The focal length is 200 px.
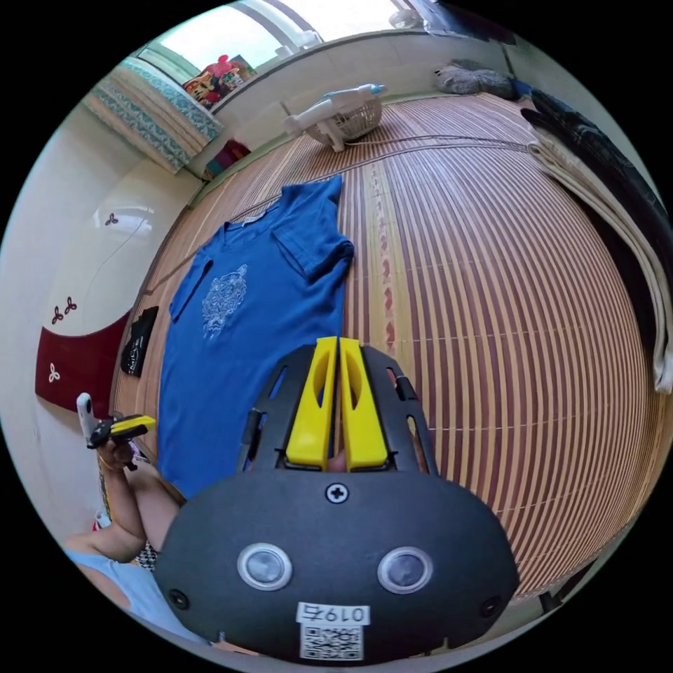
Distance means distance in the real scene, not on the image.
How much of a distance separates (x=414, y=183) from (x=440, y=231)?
15.1cm

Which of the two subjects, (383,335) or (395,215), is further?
(395,215)

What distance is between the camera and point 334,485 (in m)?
0.047

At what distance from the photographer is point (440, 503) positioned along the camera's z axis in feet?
0.129

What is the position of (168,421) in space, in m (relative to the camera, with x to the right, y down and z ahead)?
(-0.484, 0.235, 0.420)

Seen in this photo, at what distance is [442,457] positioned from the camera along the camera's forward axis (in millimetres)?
164

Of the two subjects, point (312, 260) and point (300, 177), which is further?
point (300, 177)

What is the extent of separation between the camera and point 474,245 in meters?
0.208

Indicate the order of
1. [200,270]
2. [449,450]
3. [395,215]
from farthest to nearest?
[200,270] > [395,215] > [449,450]

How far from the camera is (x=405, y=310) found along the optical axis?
0.231 metres

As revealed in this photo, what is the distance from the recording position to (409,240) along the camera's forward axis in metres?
0.255

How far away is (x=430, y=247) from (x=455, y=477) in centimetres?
28.1

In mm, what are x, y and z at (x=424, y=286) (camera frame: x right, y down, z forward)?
(112, -68, 227)

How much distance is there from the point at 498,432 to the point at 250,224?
2.263 ft

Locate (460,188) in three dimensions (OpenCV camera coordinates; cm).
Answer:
(21.9, -26.3, 24.0)

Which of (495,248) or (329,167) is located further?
(329,167)

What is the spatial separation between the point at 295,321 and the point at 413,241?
0.214m

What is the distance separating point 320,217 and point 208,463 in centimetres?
54.6

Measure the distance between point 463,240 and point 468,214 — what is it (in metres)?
0.061

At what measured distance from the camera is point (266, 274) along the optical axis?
37.3cm

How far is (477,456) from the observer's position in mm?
148

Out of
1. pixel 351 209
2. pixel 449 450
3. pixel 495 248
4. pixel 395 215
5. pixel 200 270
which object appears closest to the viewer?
pixel 449 450

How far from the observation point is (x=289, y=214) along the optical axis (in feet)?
1.316
